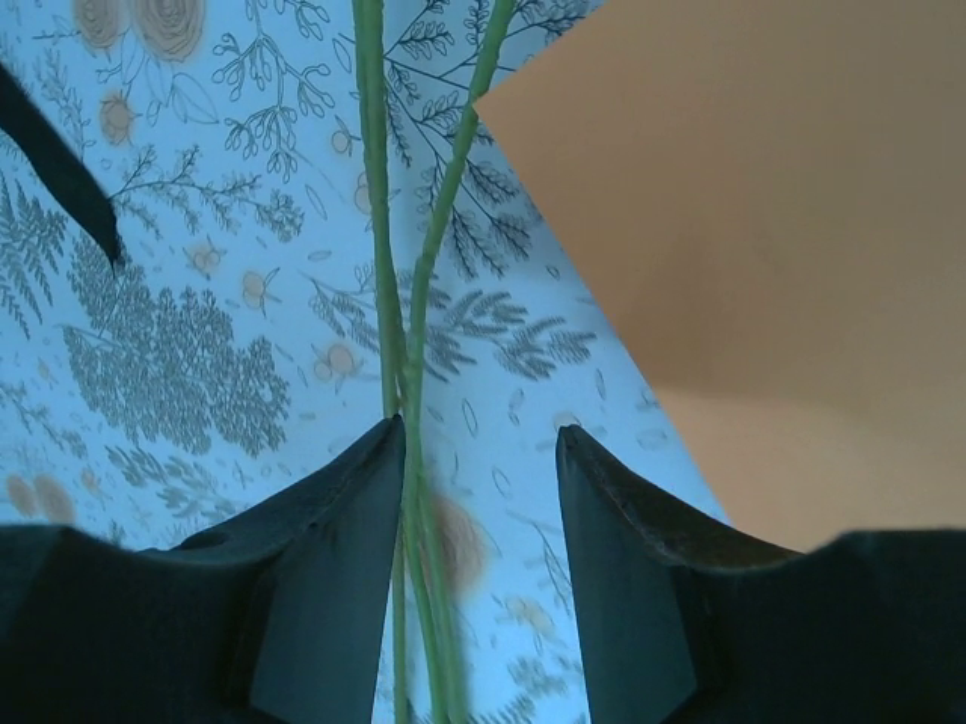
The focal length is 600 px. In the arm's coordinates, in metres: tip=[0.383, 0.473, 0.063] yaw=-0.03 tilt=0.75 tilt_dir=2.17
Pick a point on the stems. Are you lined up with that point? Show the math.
Stems: pixel (384, 287)
Spot straight below the gripper: (546, 387)
Error right in the picture: about -0.058 m
Error up in the picture: about 0.027 m
Picture right, in the arm's axes = (cos(yaw), sin(yaw)) = (cos(-0.03), sin(-0.03)) = (1.000, -0.030)
Picture up, in the arm's axes = (-sin(yaw), cos(yaw)) = (0.030, 1.000)
Move = error right * picture right + error up * picture up = -0.058 * (1.000, -0.030) + 0.027 * (0.030, 1.000) = (-0.057, 0.029) m
New position = tip + move = (0.383, 0.473) + (-0.057, 0.029) = (0.326, 0.502) m
Length of the move = sqrt((-0.057)^2 + 0.029^2) = 0.064 m
Lined up (within 0.02 m)? 0.064 >= 0.02, so no
